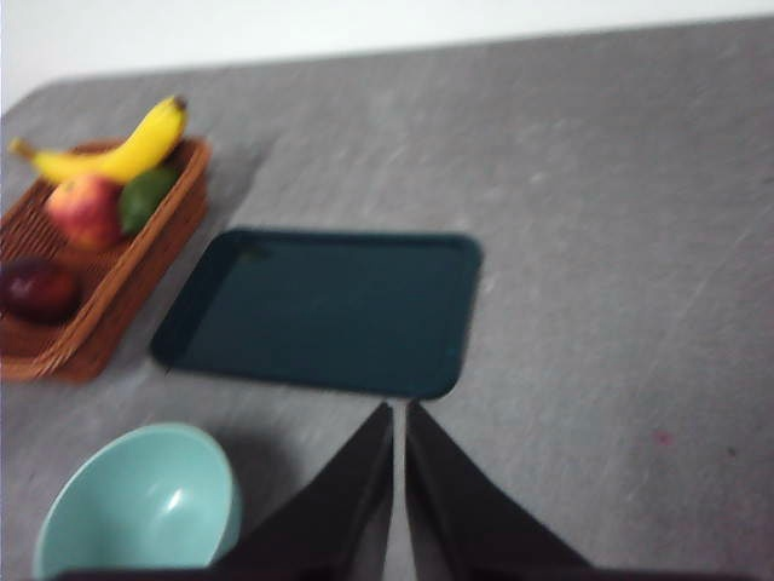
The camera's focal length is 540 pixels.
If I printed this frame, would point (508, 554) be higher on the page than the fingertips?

No.

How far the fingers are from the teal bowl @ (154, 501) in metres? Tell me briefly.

My estimate: 0.314 metres.

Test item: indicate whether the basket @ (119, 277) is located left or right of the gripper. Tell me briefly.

My answer: left.

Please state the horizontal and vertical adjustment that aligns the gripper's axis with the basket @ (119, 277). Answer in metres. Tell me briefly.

Go 0.229 metres to the left and 0.083 metres down.

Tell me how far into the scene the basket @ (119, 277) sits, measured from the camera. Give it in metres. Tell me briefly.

Roughly 0.452 metres.

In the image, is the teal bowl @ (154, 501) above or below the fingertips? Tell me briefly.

The teal bowl @ (154, 501) appears below the fingertips in the image.

